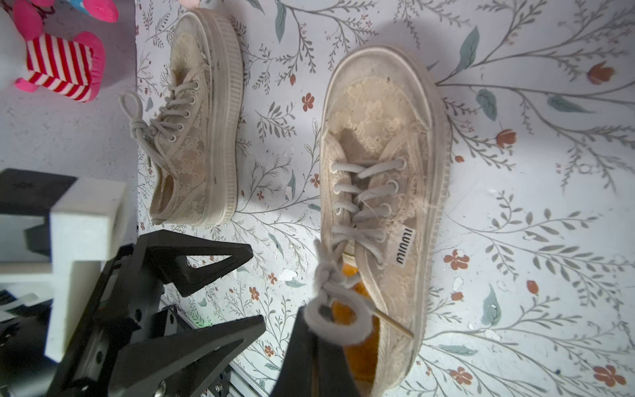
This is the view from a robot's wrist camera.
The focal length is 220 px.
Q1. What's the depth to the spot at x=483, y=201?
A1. Somewhere near 6.7 inches.

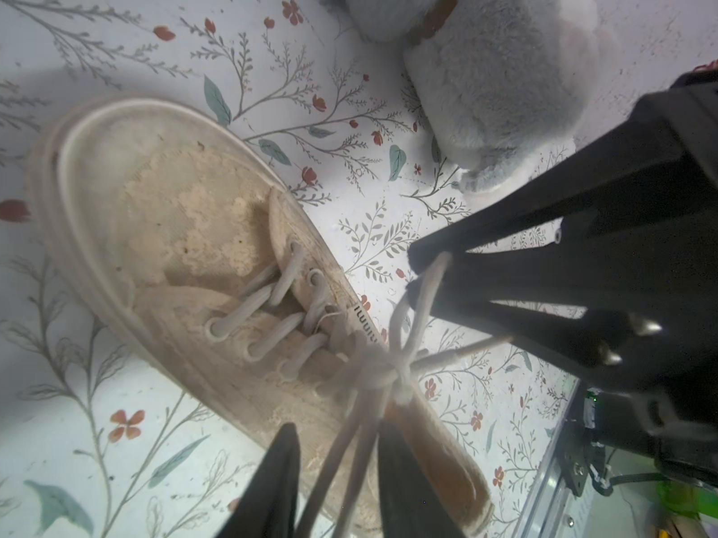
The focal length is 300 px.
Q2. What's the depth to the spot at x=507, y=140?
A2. Somewhere near 8.9 inches.

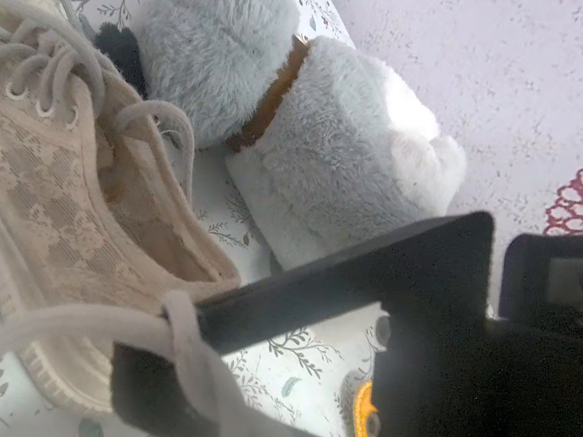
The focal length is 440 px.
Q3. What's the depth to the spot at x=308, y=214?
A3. Somewhere near 10.6 inches.

